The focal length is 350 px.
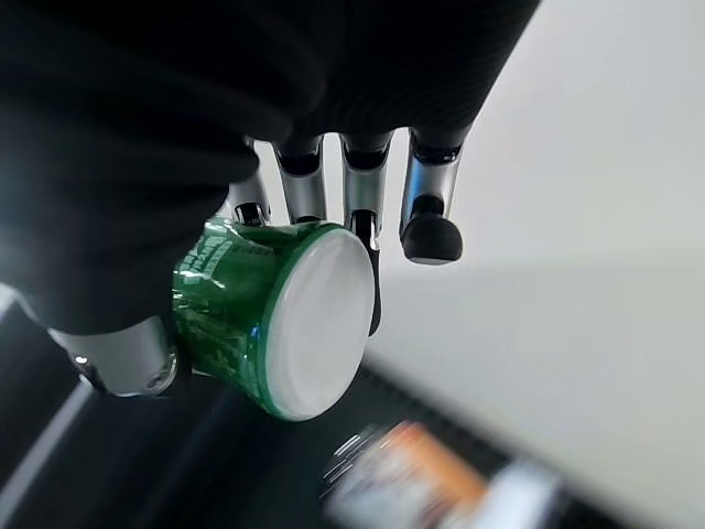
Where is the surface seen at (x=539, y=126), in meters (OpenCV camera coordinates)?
(0.255, -0.195, 0.438)

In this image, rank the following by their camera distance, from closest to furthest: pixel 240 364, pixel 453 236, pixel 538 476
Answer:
pixel 240 364, pixel 453 236, pixel 538 476

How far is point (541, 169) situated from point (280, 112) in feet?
1.59

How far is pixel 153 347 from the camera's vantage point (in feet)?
0.27

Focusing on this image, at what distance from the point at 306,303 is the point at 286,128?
0.128ft

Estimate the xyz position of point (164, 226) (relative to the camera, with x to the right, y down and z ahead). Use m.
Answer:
(-0.029, -0.010, 0.060)

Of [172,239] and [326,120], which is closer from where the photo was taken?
[172,239]

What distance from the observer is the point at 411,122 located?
0.09 m

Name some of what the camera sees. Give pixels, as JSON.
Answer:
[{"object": "tub", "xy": [258, 313]}]

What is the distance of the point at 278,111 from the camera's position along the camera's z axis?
6.3cm

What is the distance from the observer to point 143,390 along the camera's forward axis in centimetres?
8.8

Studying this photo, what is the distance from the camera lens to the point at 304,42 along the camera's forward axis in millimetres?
55

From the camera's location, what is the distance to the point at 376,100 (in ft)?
0.26

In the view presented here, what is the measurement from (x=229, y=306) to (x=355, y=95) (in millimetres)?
56

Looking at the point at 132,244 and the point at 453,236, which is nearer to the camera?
the point at 132,244

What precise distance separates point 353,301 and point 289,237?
29 millimetres

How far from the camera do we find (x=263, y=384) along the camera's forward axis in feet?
0.27

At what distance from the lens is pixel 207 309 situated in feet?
0.29
